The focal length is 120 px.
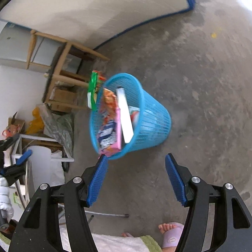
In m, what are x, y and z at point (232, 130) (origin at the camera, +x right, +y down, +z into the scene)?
(0.377, 0.013, 0.298)

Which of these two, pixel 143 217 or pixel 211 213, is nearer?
pixel 211 213

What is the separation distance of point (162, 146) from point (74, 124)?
1.12m

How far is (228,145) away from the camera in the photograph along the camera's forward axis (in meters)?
0.30

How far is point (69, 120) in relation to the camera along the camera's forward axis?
128.1cm

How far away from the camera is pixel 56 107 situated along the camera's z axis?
1332 mm

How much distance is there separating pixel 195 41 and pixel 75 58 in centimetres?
158.9

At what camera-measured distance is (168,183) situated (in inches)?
17.78

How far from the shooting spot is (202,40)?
0.39 m

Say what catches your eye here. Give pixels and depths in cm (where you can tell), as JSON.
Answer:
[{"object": "bare grey concrete floor", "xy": [220, 97], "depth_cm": 34.1}, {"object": "white flat box", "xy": [125, 116]}]

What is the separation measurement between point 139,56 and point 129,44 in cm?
23.1

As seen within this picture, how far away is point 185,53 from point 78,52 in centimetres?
118.1

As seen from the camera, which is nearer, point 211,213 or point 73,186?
point 73,186

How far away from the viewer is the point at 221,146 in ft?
1.06

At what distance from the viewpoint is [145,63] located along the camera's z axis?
25.62 inches

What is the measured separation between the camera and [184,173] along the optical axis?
81 mm

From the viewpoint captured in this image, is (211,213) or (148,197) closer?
(211,213)

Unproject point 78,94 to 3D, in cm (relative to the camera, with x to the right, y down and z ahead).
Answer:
(-59.4, -39.1, 136.5)
